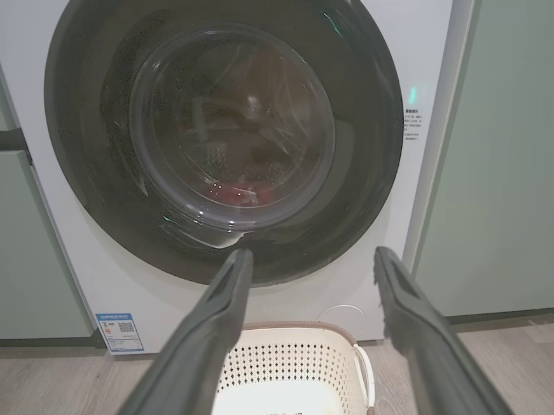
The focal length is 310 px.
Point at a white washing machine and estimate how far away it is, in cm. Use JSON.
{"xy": [222, 115], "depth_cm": 47.0}
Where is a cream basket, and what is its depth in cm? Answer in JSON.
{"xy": [296, 370], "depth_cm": 63.2}
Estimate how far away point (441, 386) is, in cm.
6.0
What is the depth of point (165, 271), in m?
0.528
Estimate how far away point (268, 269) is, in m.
0.535
